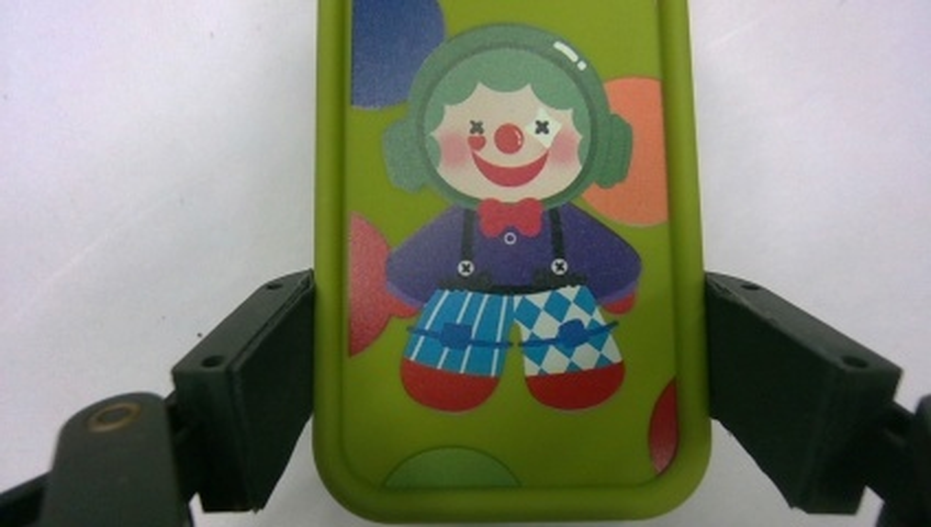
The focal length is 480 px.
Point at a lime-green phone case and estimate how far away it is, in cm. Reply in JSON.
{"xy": [512, 398], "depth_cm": 8.2}
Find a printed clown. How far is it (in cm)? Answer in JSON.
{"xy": [508, 137], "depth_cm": 8.5}
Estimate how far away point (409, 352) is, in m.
0.08
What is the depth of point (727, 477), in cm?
11.6
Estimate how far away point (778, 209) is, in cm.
13.0
